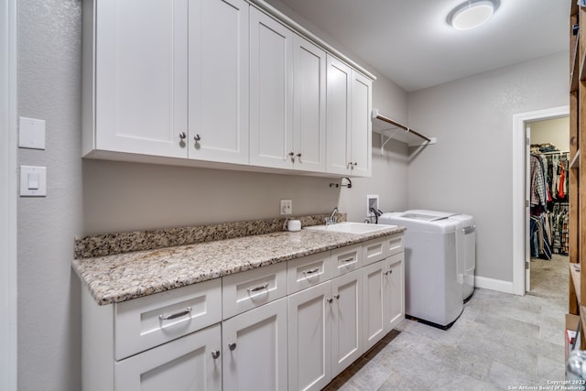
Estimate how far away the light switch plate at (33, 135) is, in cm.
101.1
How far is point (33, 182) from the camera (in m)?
1.015
